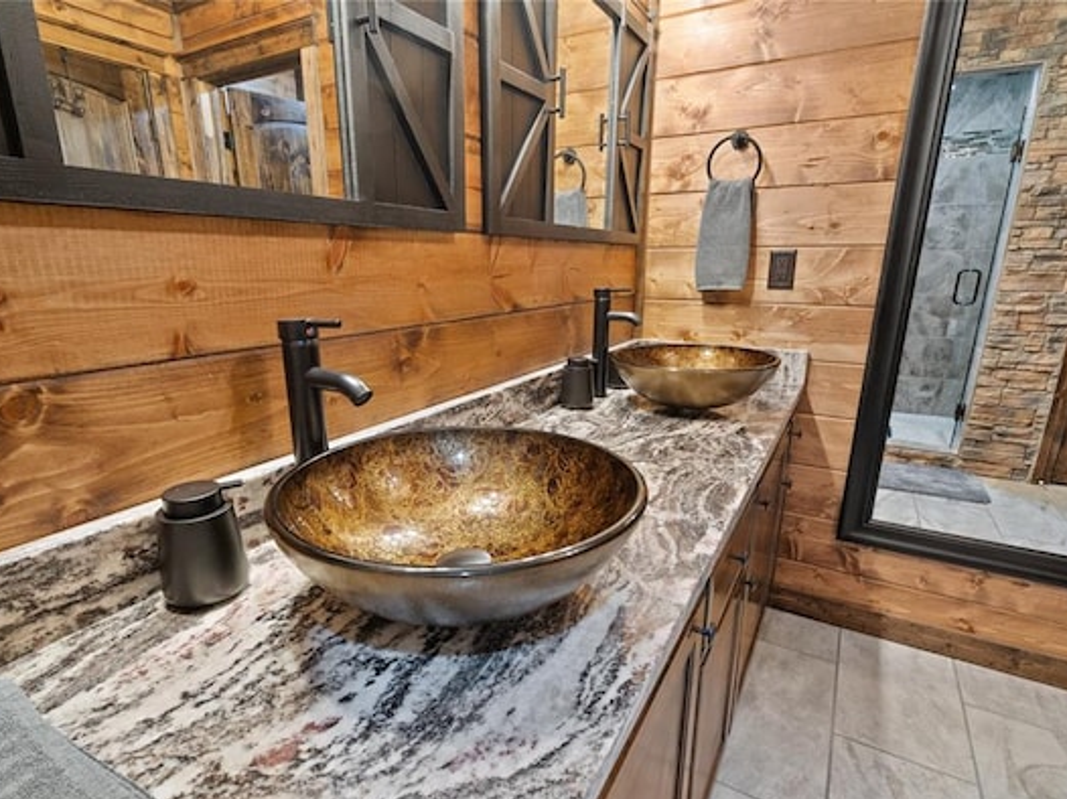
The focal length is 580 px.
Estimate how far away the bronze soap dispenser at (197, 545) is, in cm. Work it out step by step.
Endpoints: (203, 480), (203, 609)
True size ≈ 13.6 cm
Size in the image = 609 − 480 = 129 px
Distance from the camera = focal length × true size / size in the image = 580 × 13.6 / 129 = 61.1 cm
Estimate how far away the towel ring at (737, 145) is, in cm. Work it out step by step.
Endpoints: (705, 160), (764, 160)
True size ≈ 17.6 cm
Size in the image = 764 − 705 = 59 px
Distance from the camera = focal length × true size / size in the image = 580 × 17.6 / 59 = 173.0 cm
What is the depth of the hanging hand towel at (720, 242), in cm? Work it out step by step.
Endpoints: (729, 179), (719, 292)
True size ≈ 34.9 cm
Size in the image = √((729 − 719)² + (292 − 179)²) = 113 px
Distance from the camera = focal length × true size / size in the image = 580 × 34.9 / 113 = 179.1 cm
